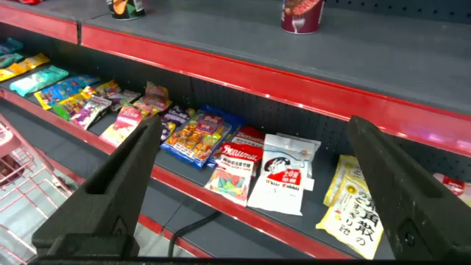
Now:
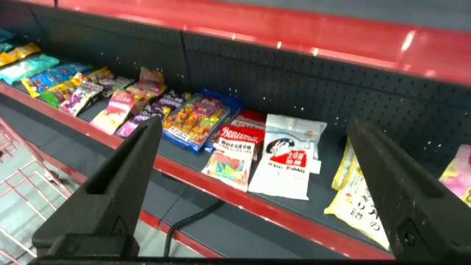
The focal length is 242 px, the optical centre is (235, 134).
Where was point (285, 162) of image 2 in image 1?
[281, 180]
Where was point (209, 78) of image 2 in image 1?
[212, 96]
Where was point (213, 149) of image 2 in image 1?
[215, 165]
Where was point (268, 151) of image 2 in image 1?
[266, 169]
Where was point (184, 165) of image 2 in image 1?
[188, 180]
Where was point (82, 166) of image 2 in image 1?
[88, 173]
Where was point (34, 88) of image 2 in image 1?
[46, 101]
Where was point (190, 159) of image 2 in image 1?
[194, 174]
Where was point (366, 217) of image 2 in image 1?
[353, 233]
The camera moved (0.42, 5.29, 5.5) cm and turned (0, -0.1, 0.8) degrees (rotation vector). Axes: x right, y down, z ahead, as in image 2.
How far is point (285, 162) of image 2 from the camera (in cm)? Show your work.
In image 1: (281, 180)
Lens distortion: small
With the camera's turn undone = (281, 180) rotated by (0, 0.1, -0.8) degrees = (282, 179)
Shift in y = 179 − 162 = 17 px
Pixels from centre = 179 − 134 = 45 px
Depth = (focal length × move down − pixels from centre × move ahead) / shift = (242 × 5.29 − 45 × 5.5) / 17 = (1280.18 − 247.5) / 17 = 1032.68 / 17 = 60.7 cm
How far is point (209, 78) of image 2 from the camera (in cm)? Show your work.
In image 1: (212, 96)
Lens distortion: small
With the camera's turn undone = (212, 96) rotated by (0, 0.1, -0.8) degrees = (212, 96)
Shift in y = 96 − 78 = 18 px
Pixels from centre = 96 − 134 = -38 px
Depth = (focal length × move down − pixels from centre × move ahead) / shift = (242 × 5.29 − (-38) × 5.5) / 18 = (1280.18 − (-209)) / 18 = 1489.18 / 18 = 82.7 cm
